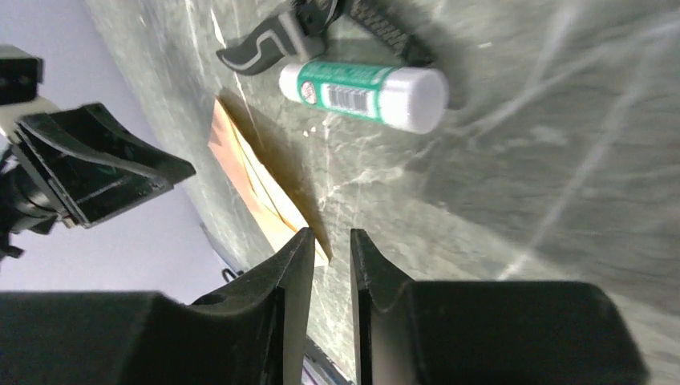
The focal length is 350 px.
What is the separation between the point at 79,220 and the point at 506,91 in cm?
34.4

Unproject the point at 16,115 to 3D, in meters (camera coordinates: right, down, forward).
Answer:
(-0.280, -0.064, 0.292)

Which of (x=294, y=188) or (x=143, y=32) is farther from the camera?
(x=143, y=32)

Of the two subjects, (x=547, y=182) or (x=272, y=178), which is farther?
(x=272, y=178)

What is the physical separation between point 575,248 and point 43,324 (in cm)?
12.3

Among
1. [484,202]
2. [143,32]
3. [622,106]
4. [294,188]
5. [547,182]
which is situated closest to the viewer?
[622,106]

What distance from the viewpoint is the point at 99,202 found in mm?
303

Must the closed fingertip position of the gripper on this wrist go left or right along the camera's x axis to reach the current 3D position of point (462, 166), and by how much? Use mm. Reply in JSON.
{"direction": "right", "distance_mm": 47}

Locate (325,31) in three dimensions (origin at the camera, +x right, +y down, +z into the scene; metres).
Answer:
(-0.009, -0.065, 0.142)

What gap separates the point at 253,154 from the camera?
278 millimetres

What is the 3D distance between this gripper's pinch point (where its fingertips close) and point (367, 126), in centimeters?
5.0

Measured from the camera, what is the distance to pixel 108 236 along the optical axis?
0.690 meters

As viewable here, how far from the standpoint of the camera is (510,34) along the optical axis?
8.9 centimetres

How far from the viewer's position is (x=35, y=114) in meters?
0.283

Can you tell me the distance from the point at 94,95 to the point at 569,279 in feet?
2.429

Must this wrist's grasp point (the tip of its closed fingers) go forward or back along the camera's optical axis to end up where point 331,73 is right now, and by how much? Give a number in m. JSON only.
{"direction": "back", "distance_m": 0.021}

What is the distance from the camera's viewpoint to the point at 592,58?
78 millimetres

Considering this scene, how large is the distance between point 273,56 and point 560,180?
0.132m

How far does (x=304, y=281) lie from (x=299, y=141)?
0.387 ft

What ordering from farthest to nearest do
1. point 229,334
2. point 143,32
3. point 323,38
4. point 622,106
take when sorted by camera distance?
1. point 143,32
2. point 323,38
3. point 622,106
4. point 229,334

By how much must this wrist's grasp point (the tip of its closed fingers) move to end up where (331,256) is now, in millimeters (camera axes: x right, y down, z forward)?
(-6, 32, 119)

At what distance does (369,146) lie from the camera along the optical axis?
0.525 ft

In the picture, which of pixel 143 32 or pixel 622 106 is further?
pixel 143 32

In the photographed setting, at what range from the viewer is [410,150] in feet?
0.460

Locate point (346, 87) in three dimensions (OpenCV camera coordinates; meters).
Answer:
(0.000, -0.036, 0.121)

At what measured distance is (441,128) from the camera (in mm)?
122

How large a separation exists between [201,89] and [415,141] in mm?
239
